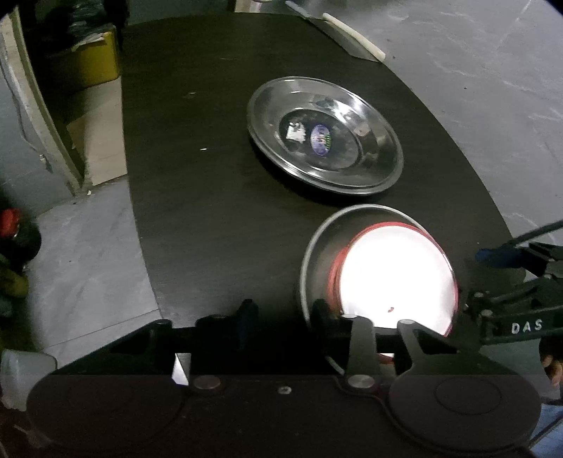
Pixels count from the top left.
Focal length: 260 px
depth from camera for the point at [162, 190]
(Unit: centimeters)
20 cm
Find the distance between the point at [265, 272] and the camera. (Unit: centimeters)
20 cm
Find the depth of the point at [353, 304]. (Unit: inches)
6 in
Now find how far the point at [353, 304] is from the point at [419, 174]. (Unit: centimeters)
23 cm
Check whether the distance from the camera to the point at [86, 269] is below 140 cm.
Yes
